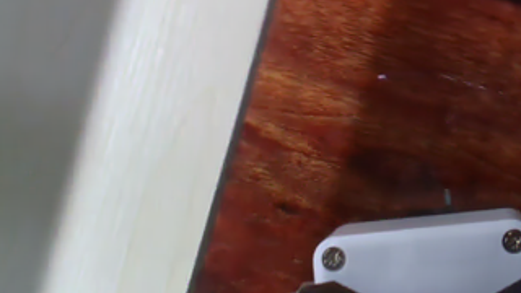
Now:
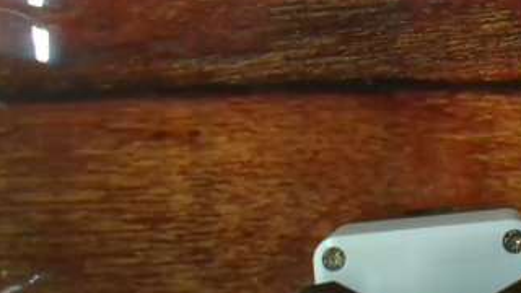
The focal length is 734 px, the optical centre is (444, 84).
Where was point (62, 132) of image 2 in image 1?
[442, 0]
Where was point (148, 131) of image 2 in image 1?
[488, 14]
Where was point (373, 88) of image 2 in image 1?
out of view
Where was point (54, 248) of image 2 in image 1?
[422, 60]
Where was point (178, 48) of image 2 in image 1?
out of view
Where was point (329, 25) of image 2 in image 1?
out of view
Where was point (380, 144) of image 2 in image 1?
out of view
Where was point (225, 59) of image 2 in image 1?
out of view
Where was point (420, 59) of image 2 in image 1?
out of view
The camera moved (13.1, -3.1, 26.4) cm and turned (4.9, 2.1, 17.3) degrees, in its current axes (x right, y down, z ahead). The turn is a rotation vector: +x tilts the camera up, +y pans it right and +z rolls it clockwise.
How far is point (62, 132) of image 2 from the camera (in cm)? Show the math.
Match in image 1: (442, 0)
Lens distortion: small
With the camera's turn undone = (442, 0) rotated by (-4.9, -2.1, -17.3) degrees = (400, 71)
Shift in x = 400 - 62 = 338 px
Pixels from centre = 400 - 444 = -44 px
Depth = (focal length * move right - pixels from centre * move ahead) / shift = (734 * 13.1 - (-44) * 26.4) / 338 = (9615.4 - (-1161.6)) / 338 = 10777 / 338 = 31.9 cm
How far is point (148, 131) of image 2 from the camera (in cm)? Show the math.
Match in image 1: (488, 14)
Lens distortion: small
With the camera's turn undone = (488, 14) rotated by (-4.9, -2.1, -17.3) degrees = (448, 70)
Shift in x = 448 - 148 = 300 px
Pixels from centre = 448 - 444 = 4 px
Depth = (focal length * move right - pixels from centre * move ahead) / shift = (734 * 13.1 - 4 * 26.4) / 300 = (9615.4 - 105.6) / 300 = 9509.8 / 300 = 31.7 cm
